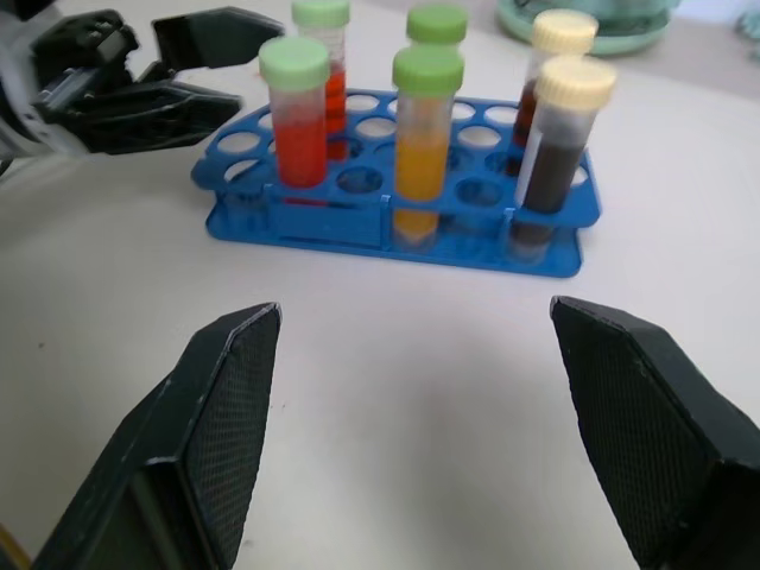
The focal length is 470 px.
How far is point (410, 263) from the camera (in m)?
0.292
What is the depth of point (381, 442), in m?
0.214
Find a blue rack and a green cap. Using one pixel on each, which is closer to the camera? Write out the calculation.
Blue rack: at (257, 210), depth ≈ 31.6 cm
Green cap: at (293, 64), depth ≈ 21.7 cm
Depths: 21.7 < 31.6
Answer: green cap
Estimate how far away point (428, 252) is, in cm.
28.9
